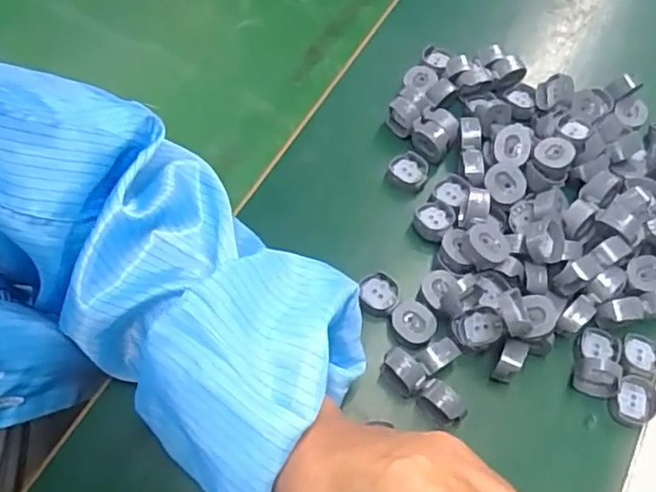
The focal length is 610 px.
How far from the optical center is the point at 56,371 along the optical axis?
0.345 metres

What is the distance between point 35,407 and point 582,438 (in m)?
0.318

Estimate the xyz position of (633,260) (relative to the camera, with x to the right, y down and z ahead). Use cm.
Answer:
(20.6, 0.9, 40.8)

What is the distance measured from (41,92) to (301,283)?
17.8 cm

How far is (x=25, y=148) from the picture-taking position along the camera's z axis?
29.6cm

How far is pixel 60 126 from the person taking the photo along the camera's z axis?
1.016 feet

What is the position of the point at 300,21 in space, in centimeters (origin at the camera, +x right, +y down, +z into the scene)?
(-6.6, -54.6, 148.8)

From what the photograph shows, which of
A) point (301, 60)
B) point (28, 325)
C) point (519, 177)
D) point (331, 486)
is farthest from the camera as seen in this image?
point (301, 60)

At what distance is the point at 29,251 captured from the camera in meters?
0.298

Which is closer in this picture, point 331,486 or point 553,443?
point 331,486

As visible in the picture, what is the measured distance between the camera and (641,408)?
37.0 cm

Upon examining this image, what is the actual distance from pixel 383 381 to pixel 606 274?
0.156m

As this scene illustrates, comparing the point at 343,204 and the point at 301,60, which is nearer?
the point at 343,204

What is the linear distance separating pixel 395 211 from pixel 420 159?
0.045m

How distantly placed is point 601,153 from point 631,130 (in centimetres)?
4.7

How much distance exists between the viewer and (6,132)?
290mm

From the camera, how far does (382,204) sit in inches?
17.35

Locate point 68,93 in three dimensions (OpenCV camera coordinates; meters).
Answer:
(-0.146, -0.085, 0.347)

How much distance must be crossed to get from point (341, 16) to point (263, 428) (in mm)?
1423

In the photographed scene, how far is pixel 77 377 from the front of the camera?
36.9 cm

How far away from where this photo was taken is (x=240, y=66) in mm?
1459

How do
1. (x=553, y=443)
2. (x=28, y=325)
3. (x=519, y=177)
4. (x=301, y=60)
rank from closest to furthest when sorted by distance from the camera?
(x=28, y=325) → (x=553, y=443) → (x=519, y=177) → (x=301, y=60)

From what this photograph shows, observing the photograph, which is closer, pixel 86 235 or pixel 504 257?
pixel 86 235
